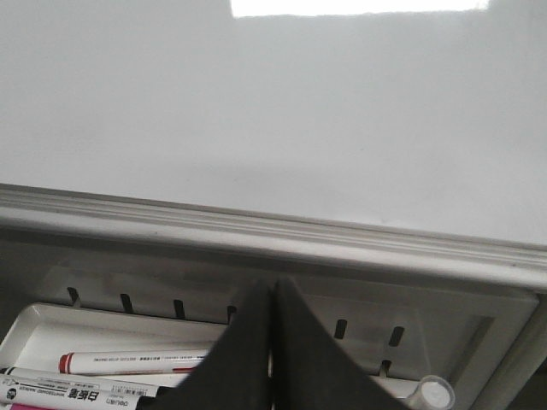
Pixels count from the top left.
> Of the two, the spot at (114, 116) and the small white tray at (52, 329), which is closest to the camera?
the spot at (114, 116)
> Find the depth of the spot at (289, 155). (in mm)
195 mm
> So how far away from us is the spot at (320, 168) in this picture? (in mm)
194 mm
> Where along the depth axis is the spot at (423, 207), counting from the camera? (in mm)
189 mm
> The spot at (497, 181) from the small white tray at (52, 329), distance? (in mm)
315 mm
